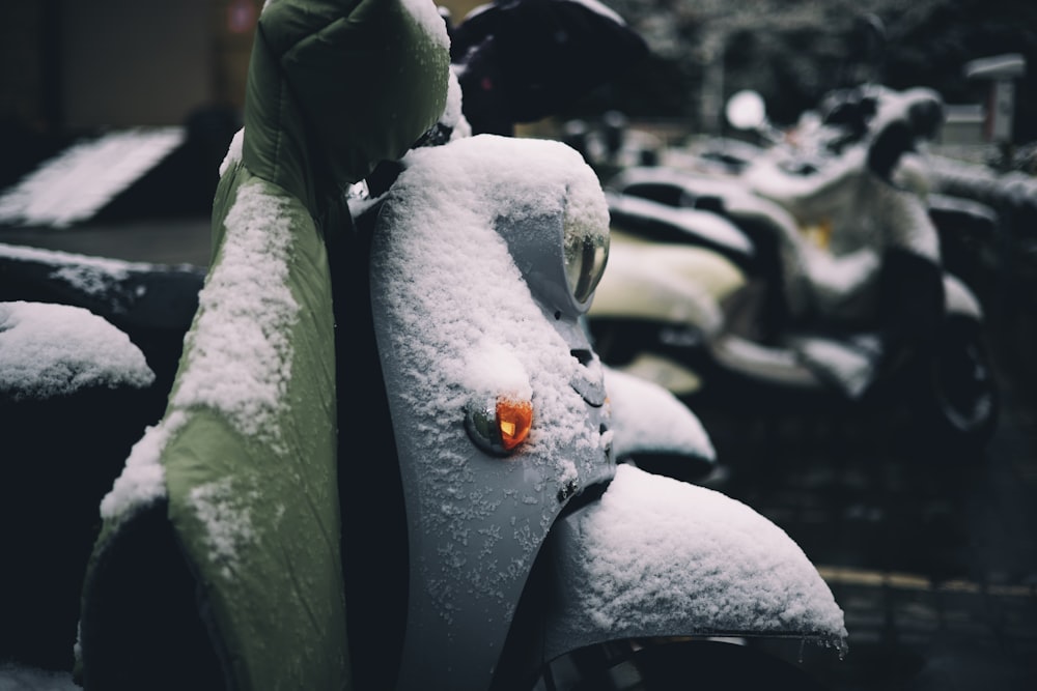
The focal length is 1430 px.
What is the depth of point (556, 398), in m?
2.169
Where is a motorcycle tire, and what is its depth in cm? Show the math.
Position in the image: (960, 392)
Opposite edges: (959, 321), (961, 456)
Size in the image = √((961 − 959)² + (456 − 321)²) = 135 px
Physical size ≈ 40.7 cm
Distance = focal length × physical size ÷ size in the image = 1430 × 40.7 ÷ 135 = 431.1 cm
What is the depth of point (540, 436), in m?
2.134
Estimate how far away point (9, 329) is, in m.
2.236
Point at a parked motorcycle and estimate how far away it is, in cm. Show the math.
Position in the image: (801, 280)
Opposite edges: (614, 246), (981, 311)
Size in the image = √((981 − 614)² + (311 − 246)²) = 373 px
Physical size ≈ 113.3 cm
Distance = focal length × physical size ÷ size in the image = 1430 × 113.3 ÷ 373 = 434.4 cm
